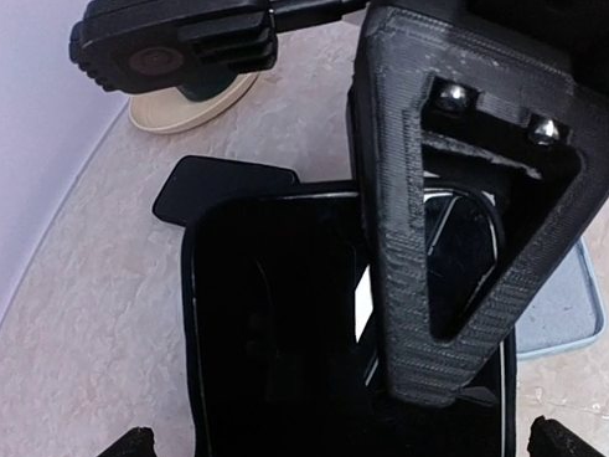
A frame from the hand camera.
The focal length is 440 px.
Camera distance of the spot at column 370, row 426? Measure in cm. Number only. 9.0
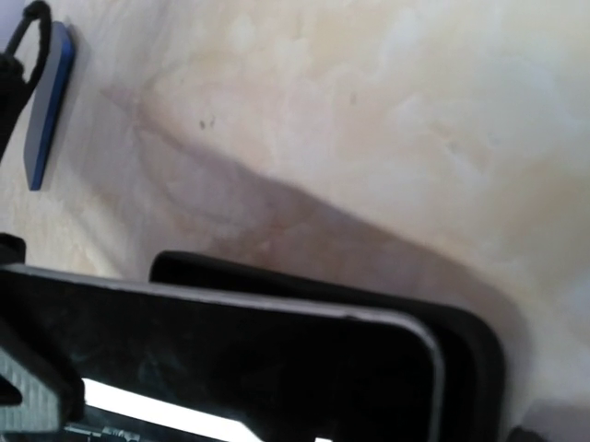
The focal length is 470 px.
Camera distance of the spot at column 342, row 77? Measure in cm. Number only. 13.7
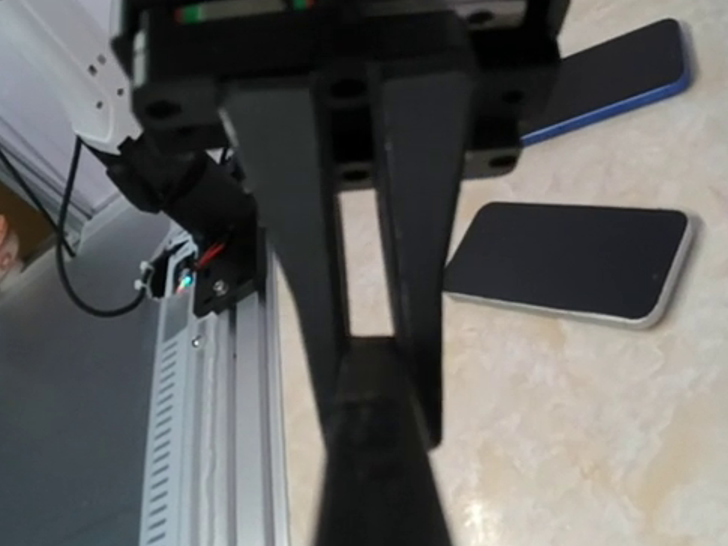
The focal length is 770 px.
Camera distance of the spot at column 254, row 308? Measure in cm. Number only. 58.5
